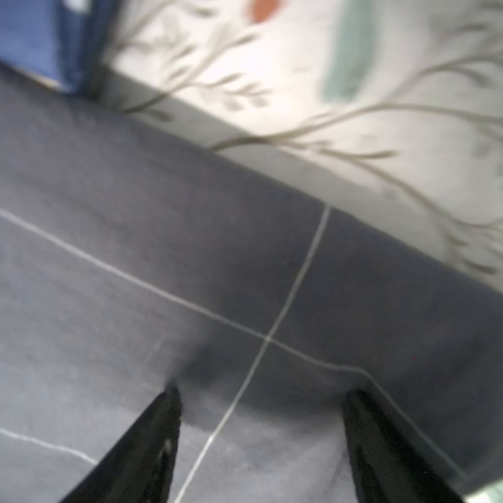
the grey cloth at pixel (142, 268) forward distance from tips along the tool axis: 8 millimetres
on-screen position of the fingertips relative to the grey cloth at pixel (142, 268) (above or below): Below
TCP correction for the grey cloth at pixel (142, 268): Left: 38 millimetres, up: 46 millimetres
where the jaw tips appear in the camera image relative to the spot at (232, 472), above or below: Above
